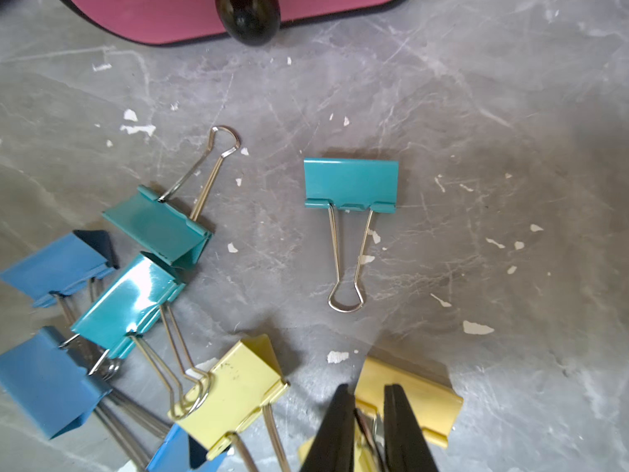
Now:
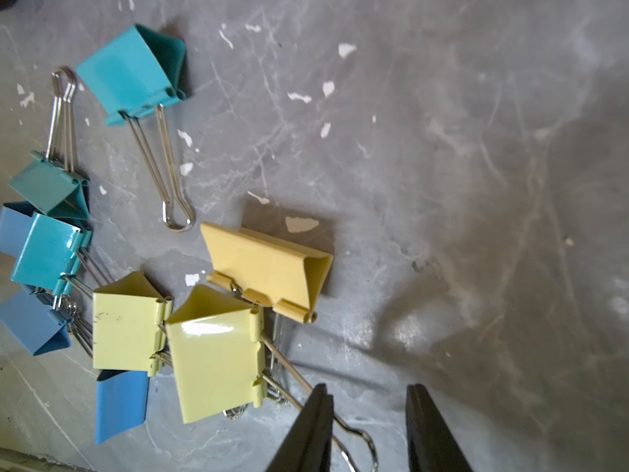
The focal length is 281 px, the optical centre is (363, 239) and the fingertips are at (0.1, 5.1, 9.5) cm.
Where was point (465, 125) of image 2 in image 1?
[605, 294]
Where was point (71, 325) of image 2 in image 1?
[102, 399]
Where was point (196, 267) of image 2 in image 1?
[347, 346]
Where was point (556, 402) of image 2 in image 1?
out of view
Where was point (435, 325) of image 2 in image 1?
[574, 415]
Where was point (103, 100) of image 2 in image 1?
[310, 186]
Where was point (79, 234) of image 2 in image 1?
[173, 286]
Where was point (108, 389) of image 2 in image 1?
out of view
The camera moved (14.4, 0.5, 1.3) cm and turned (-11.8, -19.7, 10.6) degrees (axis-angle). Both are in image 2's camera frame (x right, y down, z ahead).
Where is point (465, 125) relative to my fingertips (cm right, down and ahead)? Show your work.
Match in image 1: (605, 294)
Lens distortion: small
Without the rotation = (605, 294) rotated by (11.8, 19.7, -10.6) degrees = (860, 167)
Shift in x = 860 - 465 = 395 px
Pixels from centre = 860 - 363 = 497 px
Depth = (focal length * move right - pixels from centre * move ahead) / shift = (281 * 14.4 - 497 * 1.3) / 395 = (4046.4 - 646.1) / 395 = 3400.3 / 395 = 8.6 cm
Right of the camera ~ 3.1 cm
Down from the camera ~ -3.3 cm
From the fingertips = (right, down, depth) - fingertips = (3.1, -3.3, 8.6) - (0.1, 5.1, 9.5) = (3.0, -8.4, -0.9) cm
Between the fingers? no
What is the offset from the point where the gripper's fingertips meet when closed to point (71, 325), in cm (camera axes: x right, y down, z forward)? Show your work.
Match in image 1: (102, 399)
Lens distortion: small
Without the rotation = (102, 399) rotated by (11.8, 19.7, -10.6) degrees = (274, 333)
Shift in x = 274 - 71 = 203 px
Pixels from centre = 274 - 363 = -89 px
Depth = (focal length * move right - pixels from centre * move ahead) / shift = (281 * 14.4 - (-89) * 1.3) / 203 = (4046.4 - (-115.7)) / 203 = 4162.1 / 203 = 20.5 cm
Right of the camera ~ -21.5 cm
Down from the camera ~ 5.9 cm
From the fingertips = (right, down, depth) - fingertips = (-21.5, 5.9, 20.5) - (0.1, 5.1, 9.5) = (-21.6, 0.8, 11.0) cm
Between the fingers? no
